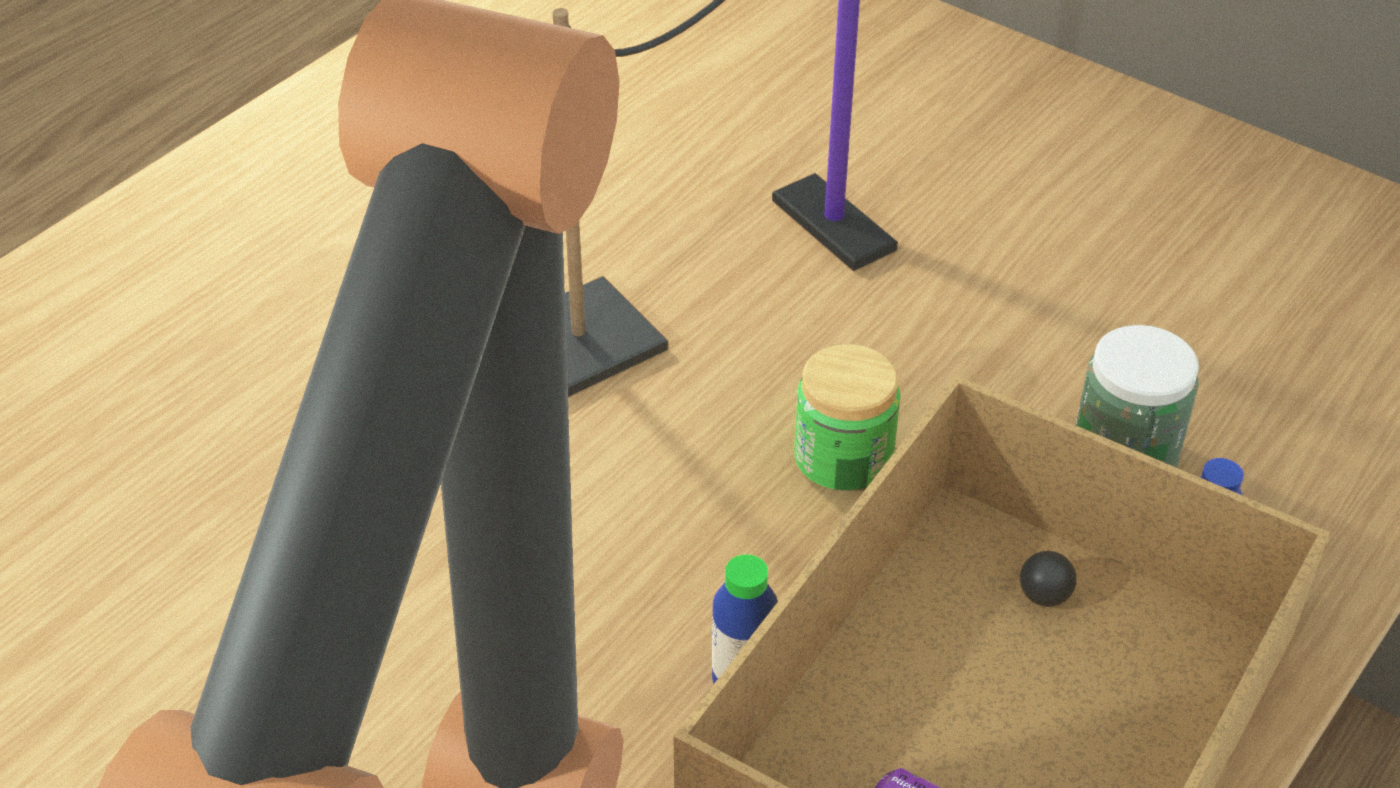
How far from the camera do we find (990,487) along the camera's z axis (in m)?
1.50

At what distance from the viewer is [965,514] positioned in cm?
150.6

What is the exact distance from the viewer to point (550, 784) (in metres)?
1.09

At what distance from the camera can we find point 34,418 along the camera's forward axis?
5.194 feet

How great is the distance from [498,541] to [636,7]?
1183 mm

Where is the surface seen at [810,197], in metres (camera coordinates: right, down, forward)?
(0.105, -0.186, 1.775)

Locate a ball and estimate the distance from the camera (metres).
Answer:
[1048, 578], 1.410 metres

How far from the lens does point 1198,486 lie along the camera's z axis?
137.2 cm

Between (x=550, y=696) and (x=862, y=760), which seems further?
(x=862, y=760)

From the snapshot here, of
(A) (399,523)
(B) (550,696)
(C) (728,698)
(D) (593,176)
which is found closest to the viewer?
(A) (399,523)

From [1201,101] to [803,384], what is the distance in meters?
0.67

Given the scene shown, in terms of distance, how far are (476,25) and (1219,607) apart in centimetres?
87.0

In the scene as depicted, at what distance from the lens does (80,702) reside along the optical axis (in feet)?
4.51

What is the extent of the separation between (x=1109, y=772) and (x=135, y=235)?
101.4 centimetres

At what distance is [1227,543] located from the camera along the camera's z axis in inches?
54.77

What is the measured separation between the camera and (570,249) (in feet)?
5.14

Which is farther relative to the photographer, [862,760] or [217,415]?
[217,415]

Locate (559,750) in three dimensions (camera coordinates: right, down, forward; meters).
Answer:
(-0.082, 0.207, 1.089)
